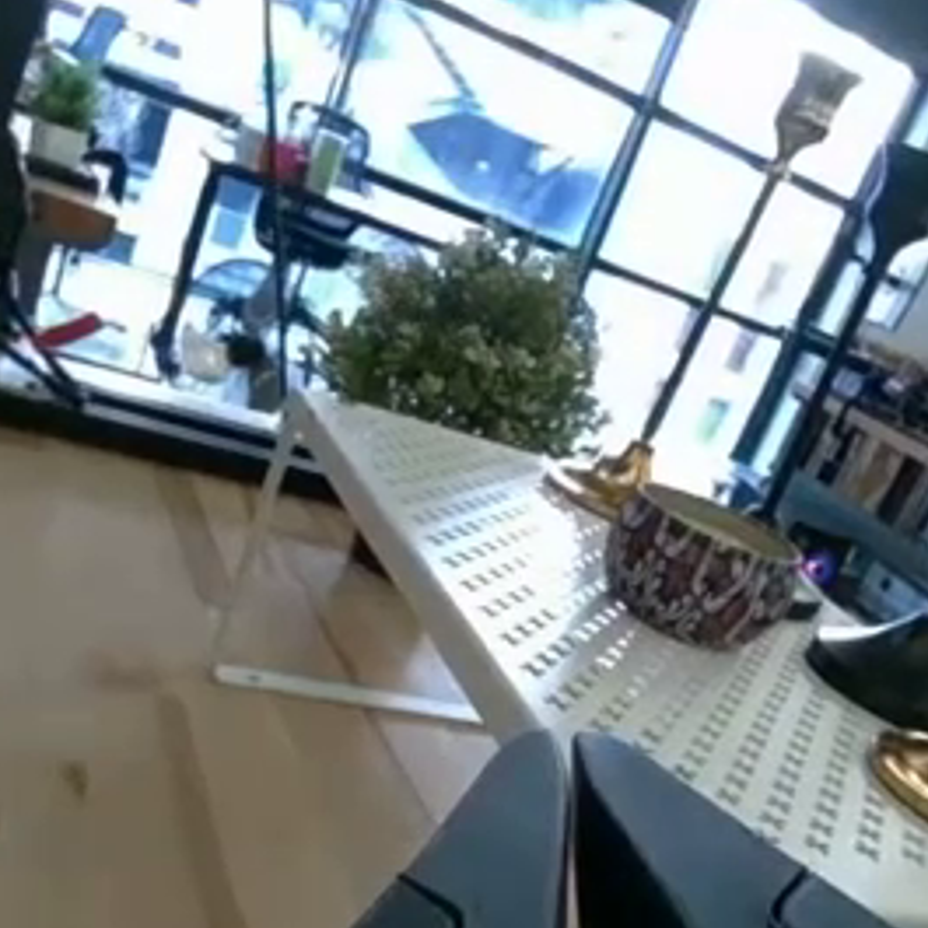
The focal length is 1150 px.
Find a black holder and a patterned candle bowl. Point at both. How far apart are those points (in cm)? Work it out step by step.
Black holder: at (894, 663), depth ≈ 36.9 cm
Patterned candle bowl: at (702, 569), depth ≈ 34.4 cm
Difference across the image ≈ 7.4 cm
Depth difference = 36.9 - 34.4 = 2.5 cm
Distance = √(difference across the image² + depth difference²) = √(7.4² + 2.5²) = 7.8 cm
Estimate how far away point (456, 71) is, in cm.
348.4
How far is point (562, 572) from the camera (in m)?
0.372
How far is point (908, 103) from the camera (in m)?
3.694
